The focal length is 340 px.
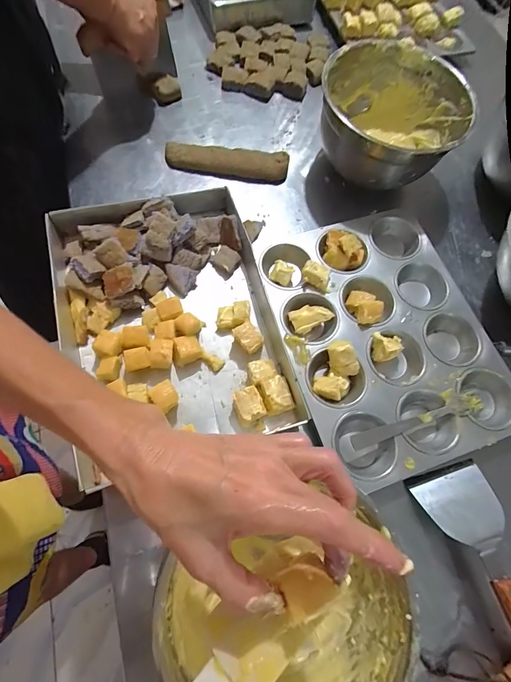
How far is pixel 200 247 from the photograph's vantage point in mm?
466

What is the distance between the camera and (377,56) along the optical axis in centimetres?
50.0

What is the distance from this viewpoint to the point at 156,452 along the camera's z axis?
0.190 meters

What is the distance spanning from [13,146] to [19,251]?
0.184 meters

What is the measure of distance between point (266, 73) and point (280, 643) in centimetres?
74.6

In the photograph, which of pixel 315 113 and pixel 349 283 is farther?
pixel 315 113

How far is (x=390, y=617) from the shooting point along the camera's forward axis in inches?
10.87

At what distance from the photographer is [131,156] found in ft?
1.751

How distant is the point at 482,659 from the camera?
1.104ft

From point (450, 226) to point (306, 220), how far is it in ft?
0.750

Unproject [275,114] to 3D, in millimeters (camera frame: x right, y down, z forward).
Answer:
(33, -381, 577)

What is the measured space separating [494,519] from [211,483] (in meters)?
0.349

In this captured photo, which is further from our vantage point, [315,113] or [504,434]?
[315,113]

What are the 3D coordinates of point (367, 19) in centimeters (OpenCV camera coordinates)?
(20.4, -58.6, 62.7)

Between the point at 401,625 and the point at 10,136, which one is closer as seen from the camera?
the point at 401,625

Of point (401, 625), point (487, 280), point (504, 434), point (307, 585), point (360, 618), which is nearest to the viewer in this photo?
point (307, 585)

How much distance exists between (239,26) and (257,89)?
17.1cm

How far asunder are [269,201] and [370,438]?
1.203ft

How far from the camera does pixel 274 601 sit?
184mm

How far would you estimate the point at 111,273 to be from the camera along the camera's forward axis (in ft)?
1.367

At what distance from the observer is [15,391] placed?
0.211m

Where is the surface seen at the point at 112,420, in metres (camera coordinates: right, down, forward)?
(-0.083, 0.046, 0.199)

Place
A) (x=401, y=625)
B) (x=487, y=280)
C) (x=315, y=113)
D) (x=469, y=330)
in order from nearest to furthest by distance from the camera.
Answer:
(x=401, y=625), (x=469, y=330), (x=487, y=280), (x=315, y=113)
